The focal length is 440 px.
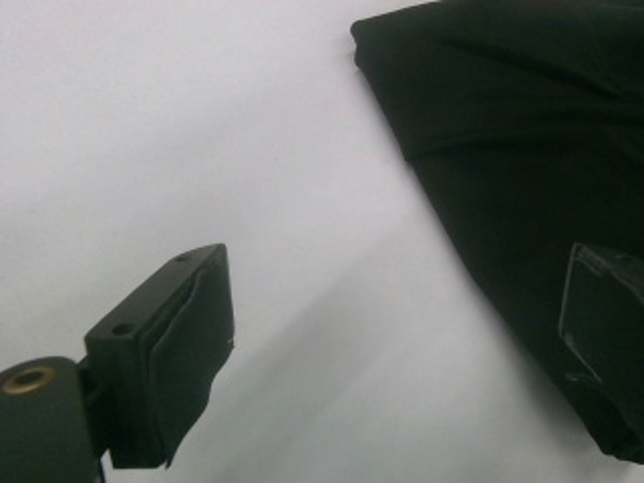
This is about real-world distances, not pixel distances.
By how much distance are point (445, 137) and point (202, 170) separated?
97 millimetres

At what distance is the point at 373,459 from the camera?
0.129 metres

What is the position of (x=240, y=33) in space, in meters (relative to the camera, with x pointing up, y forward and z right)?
(0.097, 0.206, -0.038)

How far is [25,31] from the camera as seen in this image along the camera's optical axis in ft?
0.650

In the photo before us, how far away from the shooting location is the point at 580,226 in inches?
6.13

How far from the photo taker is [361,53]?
19.7cm

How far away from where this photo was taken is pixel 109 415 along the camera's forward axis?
2.64 inches

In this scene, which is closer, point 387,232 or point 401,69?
point 387,232

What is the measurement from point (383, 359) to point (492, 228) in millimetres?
63

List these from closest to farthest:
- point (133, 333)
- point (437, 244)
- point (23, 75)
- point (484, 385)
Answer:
point (133, 333), point (484, 385), point (437, 244), point (23, 75)

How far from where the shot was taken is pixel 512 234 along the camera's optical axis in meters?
0.156

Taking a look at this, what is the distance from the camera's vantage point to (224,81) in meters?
0.192

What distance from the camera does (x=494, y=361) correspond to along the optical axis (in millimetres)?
143

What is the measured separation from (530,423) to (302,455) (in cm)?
7.3

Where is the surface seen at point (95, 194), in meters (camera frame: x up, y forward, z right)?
(0.017, 0.165, -0.082)

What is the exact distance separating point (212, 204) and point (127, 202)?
1.18 inches

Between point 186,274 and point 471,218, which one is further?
point 471,218
